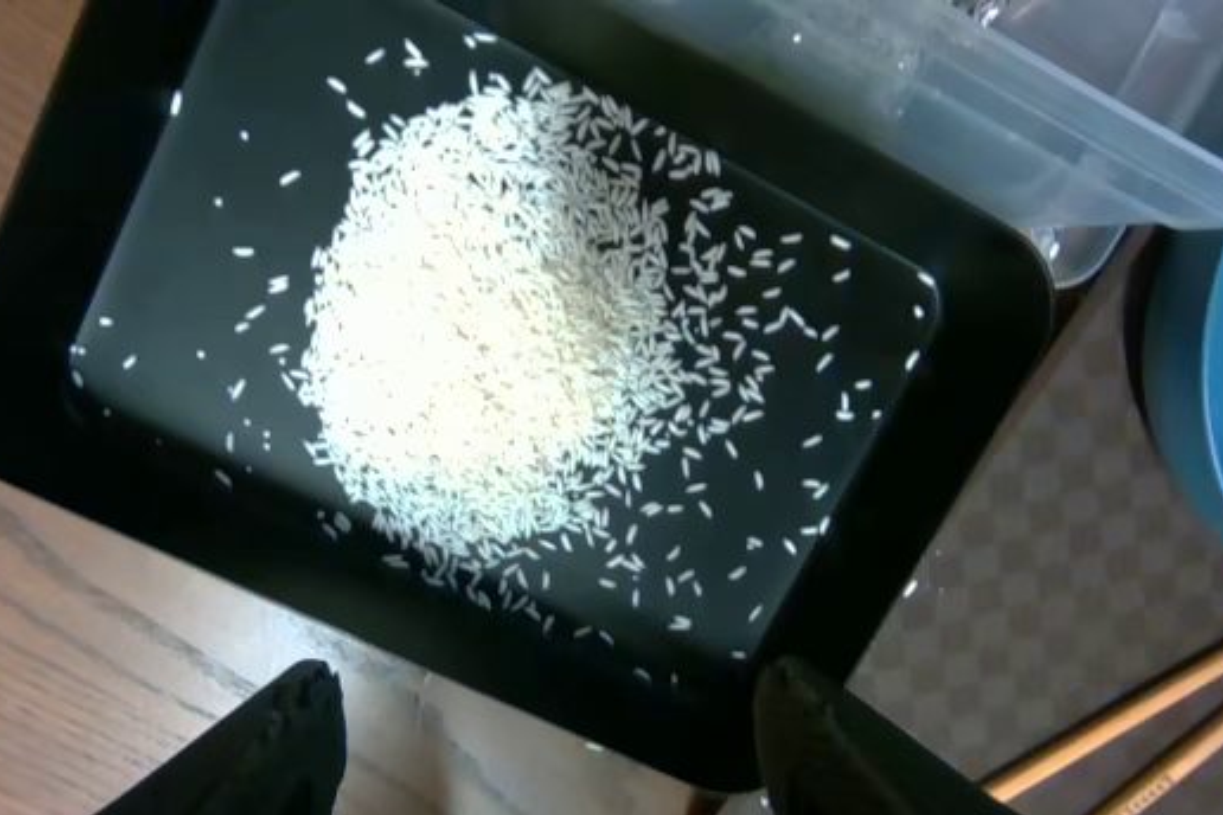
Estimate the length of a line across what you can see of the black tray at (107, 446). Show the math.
Actual size: about 27.7 cm
Edge pixels: (40, 125), (937, 523)
Apparent size = sqrt((937 - 40)^2 + (523 - 125)^2) = 981 px
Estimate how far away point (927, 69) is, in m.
0.167
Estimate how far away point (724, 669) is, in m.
0.274
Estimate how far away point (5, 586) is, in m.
0.260
